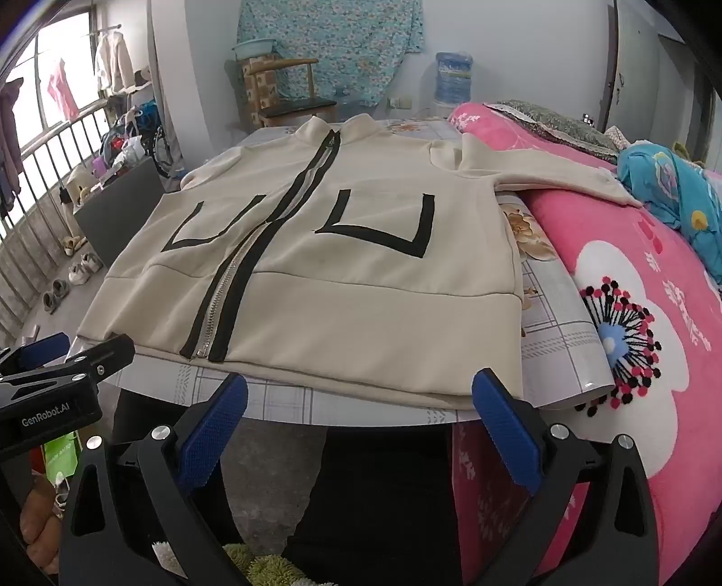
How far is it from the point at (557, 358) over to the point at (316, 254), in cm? Around 22.7 centimetres
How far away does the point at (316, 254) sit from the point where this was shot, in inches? Around 9.9 inches
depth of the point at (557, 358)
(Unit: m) Around 0.171 metres
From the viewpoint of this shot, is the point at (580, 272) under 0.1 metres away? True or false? False
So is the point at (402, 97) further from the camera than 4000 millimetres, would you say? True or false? False
